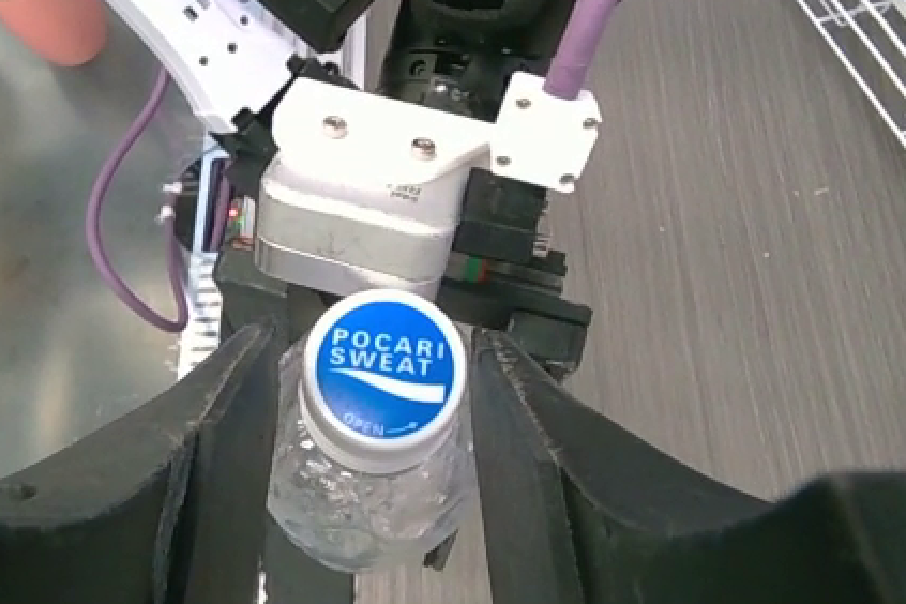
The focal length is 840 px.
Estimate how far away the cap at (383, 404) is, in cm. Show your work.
Physical size ≈ 3.1 cm
Edges: (383, 290), (383, 472)
Apparent size = 472 - 290 = 182 px
Distance = focal length × physical size / apparent size = 840 × 3.1 / 182 = 14.3 cm
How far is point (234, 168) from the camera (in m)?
0.53
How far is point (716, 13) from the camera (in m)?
0.67
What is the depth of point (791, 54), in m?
0.65
